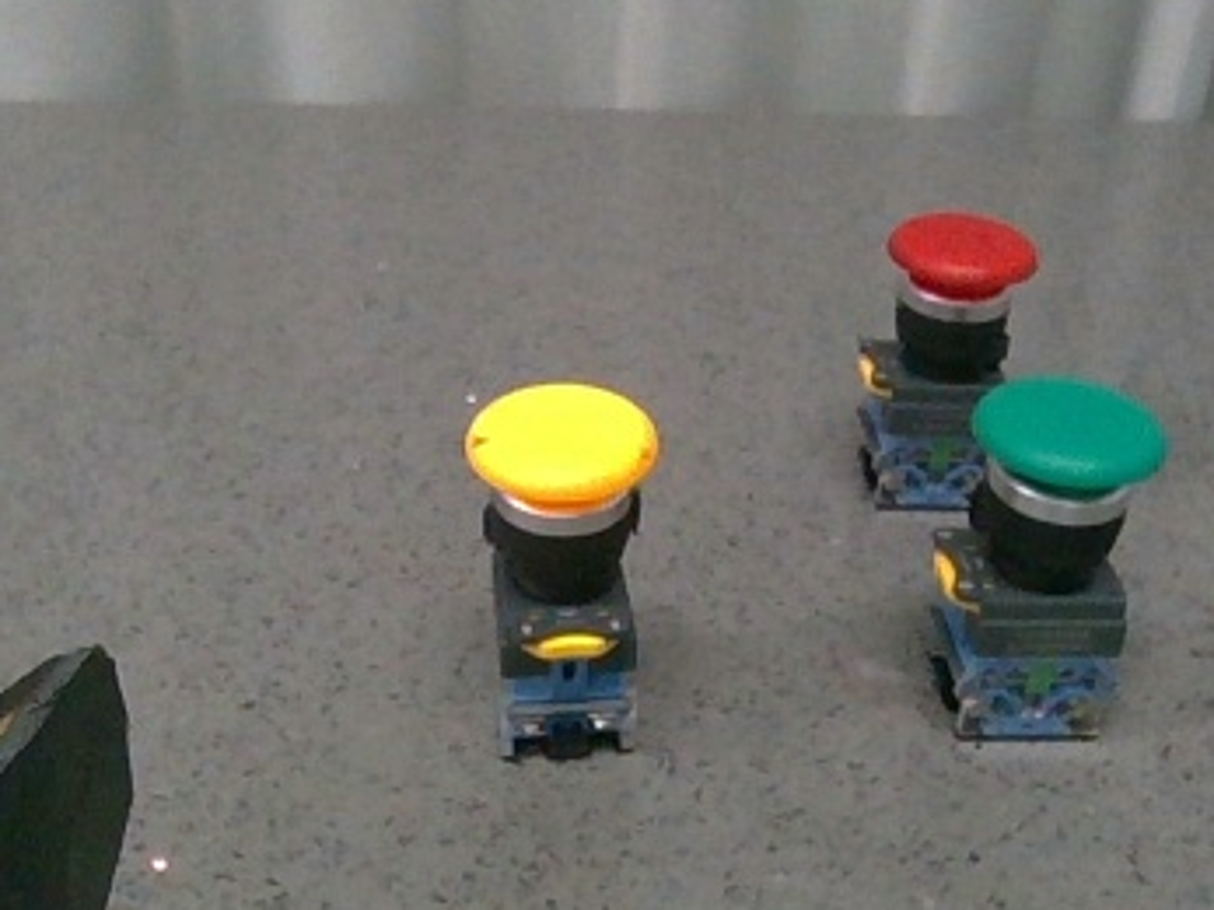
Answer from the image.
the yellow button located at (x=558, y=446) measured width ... 0.037m
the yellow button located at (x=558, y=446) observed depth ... 0.275m
